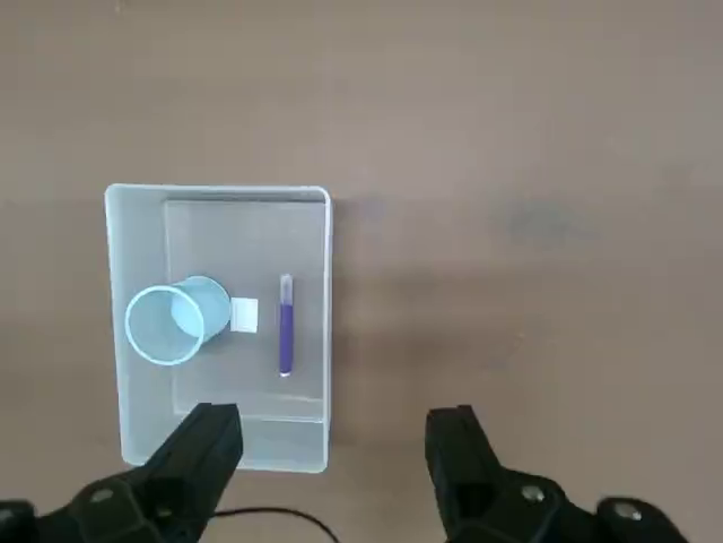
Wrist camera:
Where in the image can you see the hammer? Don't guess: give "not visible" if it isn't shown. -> not visible
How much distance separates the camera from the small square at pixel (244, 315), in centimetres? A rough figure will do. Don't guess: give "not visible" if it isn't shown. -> 58
